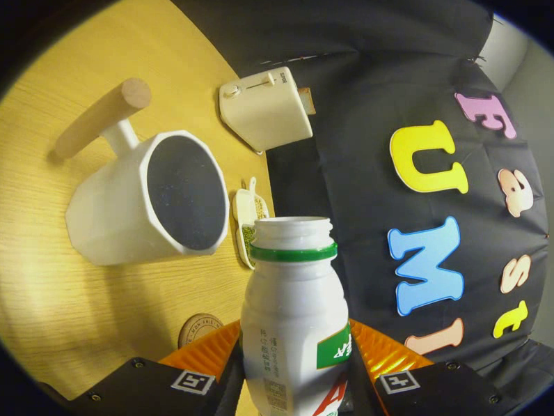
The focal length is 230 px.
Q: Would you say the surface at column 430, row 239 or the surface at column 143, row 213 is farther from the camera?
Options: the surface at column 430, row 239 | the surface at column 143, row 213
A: the surface at column 430, row 239
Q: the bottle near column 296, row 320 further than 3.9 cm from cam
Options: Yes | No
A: Yes
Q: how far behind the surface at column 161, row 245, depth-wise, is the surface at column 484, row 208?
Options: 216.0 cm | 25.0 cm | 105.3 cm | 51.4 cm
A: 51.4 cm
